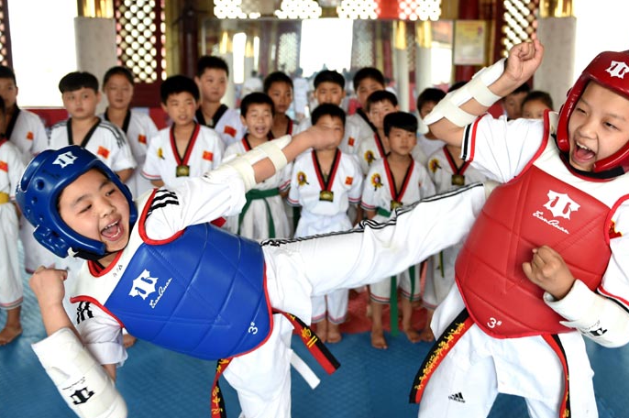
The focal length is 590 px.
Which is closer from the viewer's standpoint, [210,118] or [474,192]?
[474,192]

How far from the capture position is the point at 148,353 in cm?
354

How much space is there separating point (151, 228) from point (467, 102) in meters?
1.05

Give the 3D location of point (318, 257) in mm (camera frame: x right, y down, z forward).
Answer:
(15, 165, 2026)

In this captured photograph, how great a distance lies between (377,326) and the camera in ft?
11.9

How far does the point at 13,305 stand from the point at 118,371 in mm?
937

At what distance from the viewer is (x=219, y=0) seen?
953 cm

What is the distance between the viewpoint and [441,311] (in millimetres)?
2033

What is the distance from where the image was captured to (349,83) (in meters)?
8.67

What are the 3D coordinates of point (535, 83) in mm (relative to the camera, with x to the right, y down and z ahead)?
(3165, -1796, 8206)

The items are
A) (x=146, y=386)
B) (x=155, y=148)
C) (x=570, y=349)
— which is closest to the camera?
(x=570, y=349)

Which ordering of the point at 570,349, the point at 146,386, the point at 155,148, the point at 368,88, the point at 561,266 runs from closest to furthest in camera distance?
the point at 561,266
the point at 570,349
the point at 146,386
the point at 155,148
the point at 368,88

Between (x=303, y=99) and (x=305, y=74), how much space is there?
50 centimetres

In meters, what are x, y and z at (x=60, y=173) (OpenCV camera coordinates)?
(-0.70, -0.10, 1.66)

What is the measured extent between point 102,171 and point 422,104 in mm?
2726

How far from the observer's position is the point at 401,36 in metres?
8.81

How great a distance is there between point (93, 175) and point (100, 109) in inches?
245

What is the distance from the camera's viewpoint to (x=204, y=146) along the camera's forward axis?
12.0ft

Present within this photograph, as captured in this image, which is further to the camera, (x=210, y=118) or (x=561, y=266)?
(x=210, y=118)

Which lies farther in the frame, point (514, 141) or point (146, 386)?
point (146, 386)

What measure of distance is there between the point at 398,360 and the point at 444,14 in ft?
24.9

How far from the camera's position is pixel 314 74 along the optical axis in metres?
8.82

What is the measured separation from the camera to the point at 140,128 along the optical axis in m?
4.17
